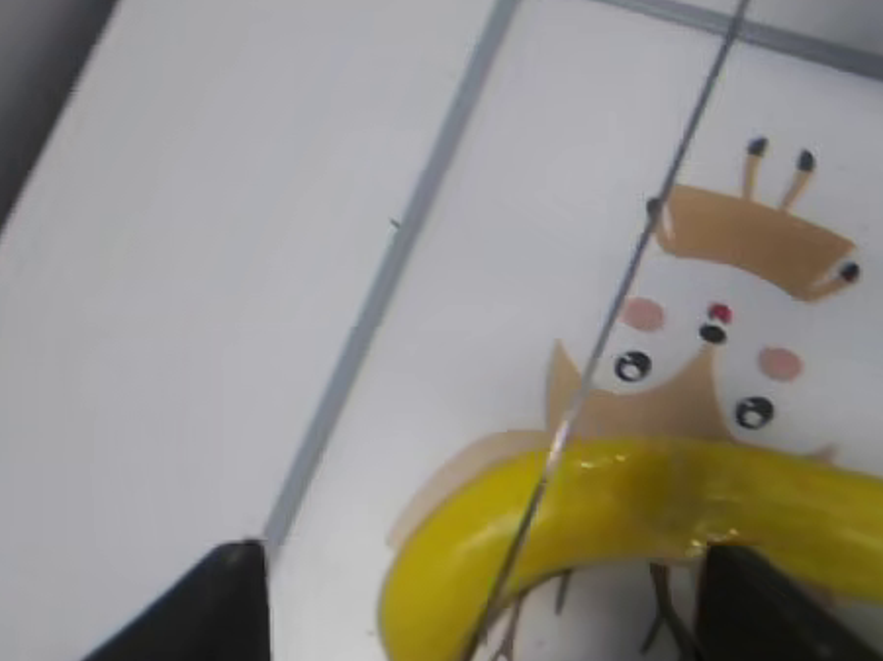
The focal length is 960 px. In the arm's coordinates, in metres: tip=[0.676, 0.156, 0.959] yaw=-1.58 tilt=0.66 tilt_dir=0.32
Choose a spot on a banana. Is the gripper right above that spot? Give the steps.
Banana: at (868, 536)
Spot straight below the gripper: (612, 621)
Gap right in the image: about 0.069 m
Gap up in the image: about 0.023 m
Image right, in the arm's axes = (cos(yaw), sin(yaw)) = (cos(-1.58), sin(-1.58)) = (-0.009, -1.000)
Image up, in the arm's axes = (-sin(yaw), cos(yaw)) = (1.000, -0.009)
Move = gap right * image right + gap up * image up = 0.069 * (-0.009, -1.000) + 0.023 * (1.000, -0.009) = (0.022, -0.069) m
New position = tip + move = (0.676, 0.156) + (0.022, -0.069) = (0.698, 0.087) m
Distance to move = sqrt(0.022^2 + (-0.069)^2) = 0.072 m
Lined up (within 0.02 m)? 0.072 >= 0.02, so no
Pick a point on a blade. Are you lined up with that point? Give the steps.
Blade: at (562, 433)
Spot straight below the gripper: (612, 621)
Gap right in the image: about -0.013 m
Gap up in the image: about 0.057 m
Image right, in the arm's axes = (cos(yaw), sin(yaw)) = (cos(-1.58), sin(-1.58)) = (-0.009, -1.000)
Image up, in the arm's axes = (-sin(yaw), cos(yaw)) = (1.000, -0.009)
Move = gap right * image right + gap up * image up = -0.013 * (-0.009, -1.000) + 0.057 * (1.000, -0.009) = (0.057, 0.012) m
New position = tip + move = (0.676, 0.156) + (0.057, 0.012) = (0.733, 0.168) m
Distance to move = sqrt(0.057^2 + 0.012^2) = 0.058 m
Lined up (within 0.02 m)? 0.058 >= 0.02, so no
